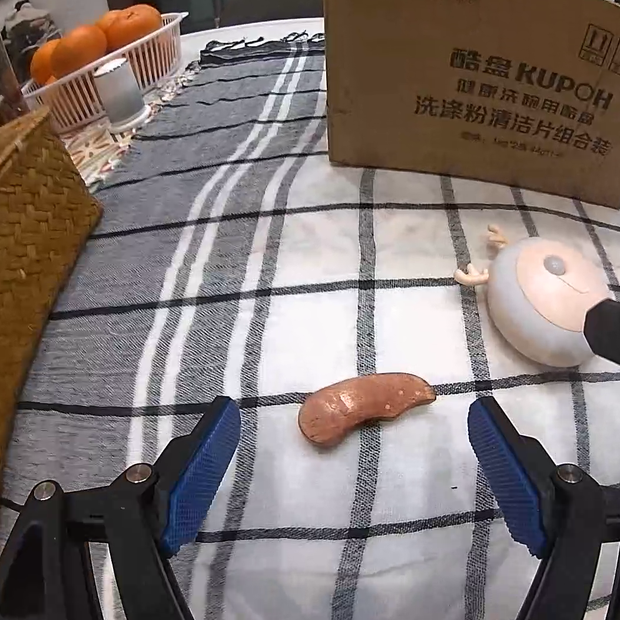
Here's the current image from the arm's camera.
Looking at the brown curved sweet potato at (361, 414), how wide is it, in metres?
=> Around 0.020 metres across.
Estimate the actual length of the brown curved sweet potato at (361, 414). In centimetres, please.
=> Somewhere around 5.2 centimetres.
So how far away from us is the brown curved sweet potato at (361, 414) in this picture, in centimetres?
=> Estimated at 13.8 centimetres.
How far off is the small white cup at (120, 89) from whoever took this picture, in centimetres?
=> Looks like 24.9 centimetres.
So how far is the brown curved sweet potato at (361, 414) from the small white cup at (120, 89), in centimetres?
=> Roughly 35.8 centimetres.
